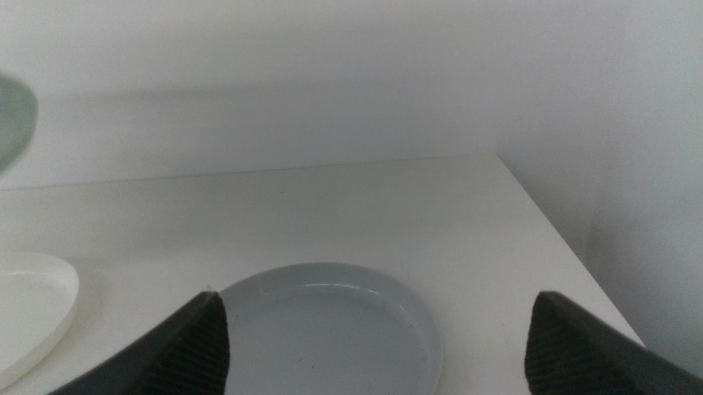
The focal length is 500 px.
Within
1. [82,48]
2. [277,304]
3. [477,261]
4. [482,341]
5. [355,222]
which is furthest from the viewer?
[82,48]

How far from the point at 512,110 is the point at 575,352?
581 mm

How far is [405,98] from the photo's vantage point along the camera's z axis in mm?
622

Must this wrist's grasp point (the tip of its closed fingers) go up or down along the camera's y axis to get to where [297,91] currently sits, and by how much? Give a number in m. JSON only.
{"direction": "up", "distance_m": 0.161}

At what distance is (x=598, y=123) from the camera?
650mm

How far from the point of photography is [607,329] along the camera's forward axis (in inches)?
3.77

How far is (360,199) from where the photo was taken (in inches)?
22.09

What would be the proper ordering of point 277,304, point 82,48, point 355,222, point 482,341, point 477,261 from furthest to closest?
point 82,48
point 355,222
point 477,261
point 277,304
point 482,341

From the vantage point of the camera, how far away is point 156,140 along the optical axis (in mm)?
634

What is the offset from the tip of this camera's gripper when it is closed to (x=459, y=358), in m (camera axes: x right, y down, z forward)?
(0.067, 0.078, 0.220)

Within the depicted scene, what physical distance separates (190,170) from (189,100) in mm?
96

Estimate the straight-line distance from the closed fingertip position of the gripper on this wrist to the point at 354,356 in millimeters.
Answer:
239

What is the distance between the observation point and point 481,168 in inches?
24.52

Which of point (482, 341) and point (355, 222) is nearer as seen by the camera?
point (482, 341)

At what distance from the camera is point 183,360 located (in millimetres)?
92

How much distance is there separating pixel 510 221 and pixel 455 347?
0.640ft

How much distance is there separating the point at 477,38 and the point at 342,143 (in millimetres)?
207

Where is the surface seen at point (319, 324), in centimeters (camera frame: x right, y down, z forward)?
(-2.5, 9.6, 37.3)

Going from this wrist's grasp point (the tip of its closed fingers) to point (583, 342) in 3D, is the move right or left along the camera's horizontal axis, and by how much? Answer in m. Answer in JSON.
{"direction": "right", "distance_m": 0.037}

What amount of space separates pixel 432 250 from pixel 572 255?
0.402ft

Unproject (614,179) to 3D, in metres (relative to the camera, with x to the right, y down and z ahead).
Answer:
(0.336, -0.022, 0.640)

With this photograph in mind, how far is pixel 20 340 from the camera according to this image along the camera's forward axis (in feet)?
1.232

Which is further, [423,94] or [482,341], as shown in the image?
[423,94]

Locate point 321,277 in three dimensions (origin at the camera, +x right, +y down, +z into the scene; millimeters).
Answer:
(-25, 67, 414)

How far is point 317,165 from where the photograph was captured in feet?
2.166

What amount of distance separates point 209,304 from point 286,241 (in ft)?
1.257

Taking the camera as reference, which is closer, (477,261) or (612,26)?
(477,261)
